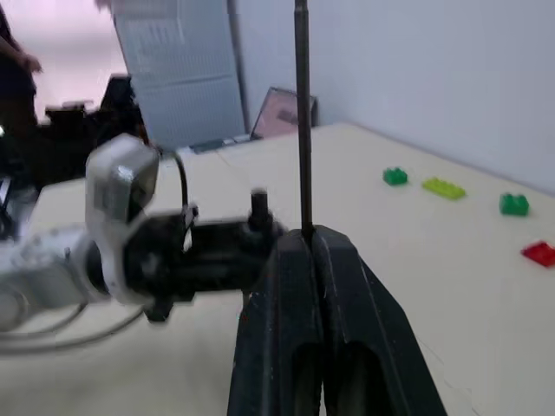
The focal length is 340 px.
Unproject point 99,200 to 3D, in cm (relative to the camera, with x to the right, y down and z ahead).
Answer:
(-10.9, -0.6, 21.0)

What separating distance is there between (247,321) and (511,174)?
66.3 cm

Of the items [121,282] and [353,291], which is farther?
[121,282]

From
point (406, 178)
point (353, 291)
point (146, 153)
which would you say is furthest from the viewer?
point (406, 178)

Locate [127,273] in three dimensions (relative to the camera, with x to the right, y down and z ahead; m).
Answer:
(-0.098, 0.042, 0.226)

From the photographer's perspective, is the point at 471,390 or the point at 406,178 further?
the point at 406,178

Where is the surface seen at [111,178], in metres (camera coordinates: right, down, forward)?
(-0.097, -0.019, 0.201)

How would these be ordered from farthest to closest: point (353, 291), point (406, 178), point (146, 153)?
1. point (406, 178)
2. point (146, 153)
3. point (353, 291)

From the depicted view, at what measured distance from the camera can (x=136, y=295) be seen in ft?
0.759

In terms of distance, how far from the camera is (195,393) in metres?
0.284

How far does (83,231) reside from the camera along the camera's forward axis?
0.809 ft

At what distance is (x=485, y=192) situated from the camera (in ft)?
1.789

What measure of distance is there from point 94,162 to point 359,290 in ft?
0.619

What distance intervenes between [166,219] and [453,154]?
62.5 cm

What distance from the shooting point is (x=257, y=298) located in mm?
68

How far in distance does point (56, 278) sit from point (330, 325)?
246 mm

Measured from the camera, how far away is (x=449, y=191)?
0.553m

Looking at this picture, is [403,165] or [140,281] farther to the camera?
[403,165]

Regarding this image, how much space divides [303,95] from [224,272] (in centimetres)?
16.3

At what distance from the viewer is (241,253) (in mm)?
232

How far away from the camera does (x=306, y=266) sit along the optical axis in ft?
0.239

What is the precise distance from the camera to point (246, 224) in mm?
240
